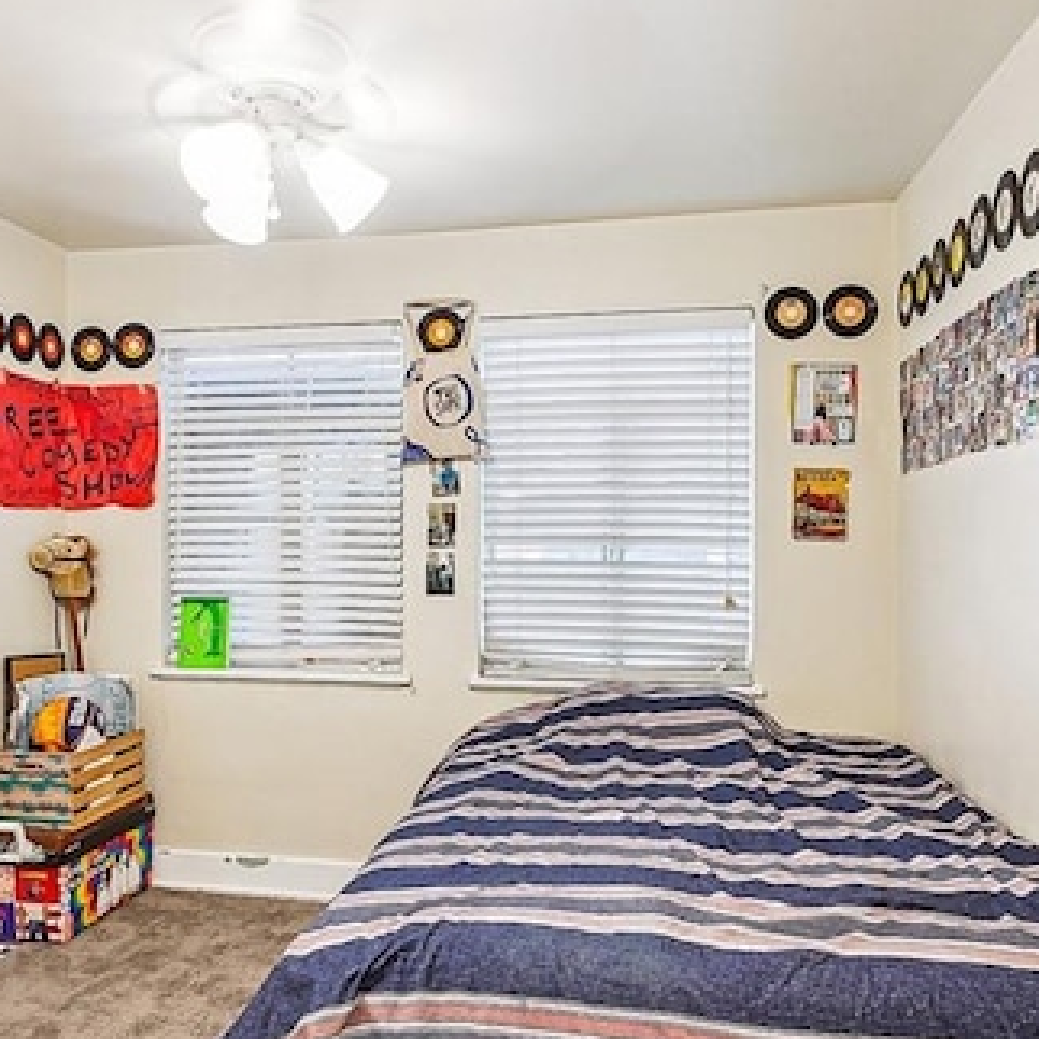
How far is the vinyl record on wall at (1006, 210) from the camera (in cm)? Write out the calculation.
Opposite edges: (1007, 171), (1004, 250)
True size ~ 18.8 cm
Size in pixels = sqrt((1007 - 1004)**2 + (250 - 171)**2) = 79 px
Focal length ~ 990 px
Distance = focal length * true size / size in pixels = 990 * 18.8 / 79 = 235.6 cm
